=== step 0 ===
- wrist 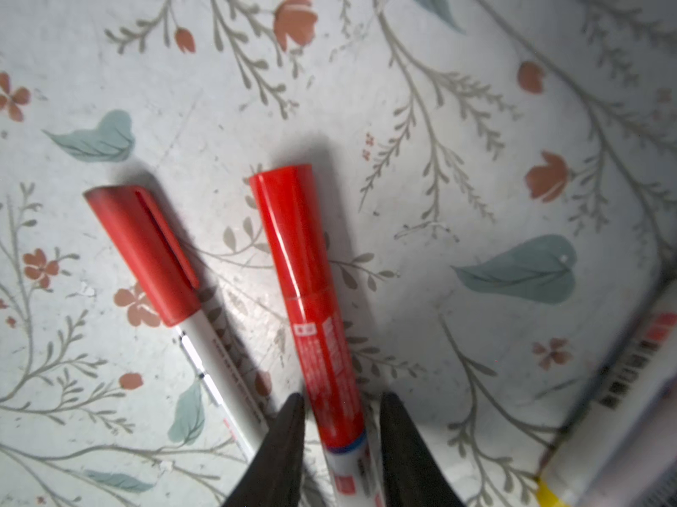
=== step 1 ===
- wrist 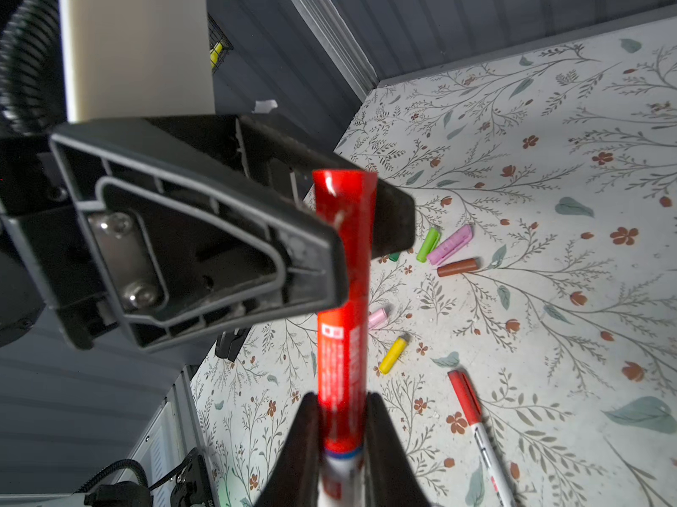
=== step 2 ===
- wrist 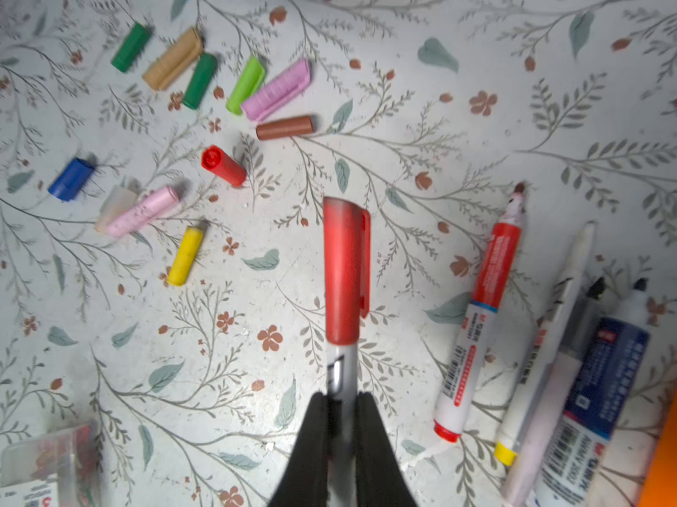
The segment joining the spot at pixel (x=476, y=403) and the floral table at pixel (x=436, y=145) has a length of 15 centimeters.
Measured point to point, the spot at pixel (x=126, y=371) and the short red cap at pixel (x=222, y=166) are 16 centimeters apart.
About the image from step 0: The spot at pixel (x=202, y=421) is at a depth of 11 centimeters.
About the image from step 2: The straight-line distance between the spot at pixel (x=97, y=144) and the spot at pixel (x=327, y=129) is 21 centimeters.
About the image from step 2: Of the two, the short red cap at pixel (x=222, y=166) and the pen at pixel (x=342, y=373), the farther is the short red cap.
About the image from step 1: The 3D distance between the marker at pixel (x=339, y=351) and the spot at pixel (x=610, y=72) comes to 42 centimeters.
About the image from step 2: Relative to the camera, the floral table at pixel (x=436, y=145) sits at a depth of 18 centimeters.
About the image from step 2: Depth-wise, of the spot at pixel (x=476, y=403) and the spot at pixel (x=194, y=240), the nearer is the spot at pixel (x=476, y=403).
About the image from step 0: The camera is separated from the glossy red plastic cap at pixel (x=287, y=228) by 7 centimeters.
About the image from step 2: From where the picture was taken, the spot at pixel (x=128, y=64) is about 25 centimeters away.
